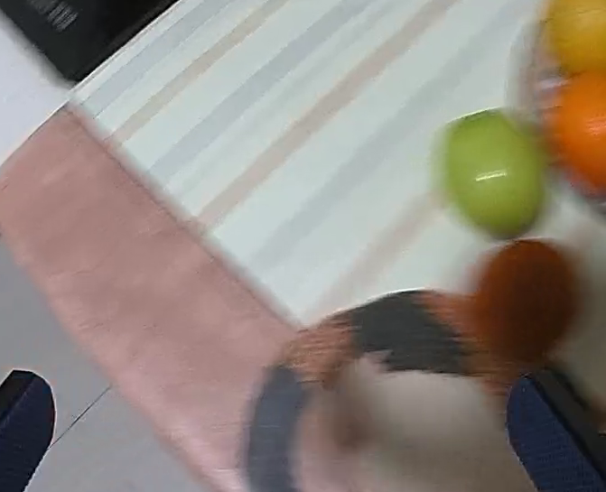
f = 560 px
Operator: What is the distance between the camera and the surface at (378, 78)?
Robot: Somewhere near 31.6 centimeters.
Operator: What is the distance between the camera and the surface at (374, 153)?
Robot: Somewhere near 29.9 centimeters.
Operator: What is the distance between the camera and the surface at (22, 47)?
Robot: Somewhere near 36.0 centimeters.
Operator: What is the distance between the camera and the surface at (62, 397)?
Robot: Somewhere near 104.2 centimeters.
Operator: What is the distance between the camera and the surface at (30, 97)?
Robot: Somewhere near 34.2 centimeters.
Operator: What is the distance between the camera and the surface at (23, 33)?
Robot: Somewhere near 36.2 centimeters.
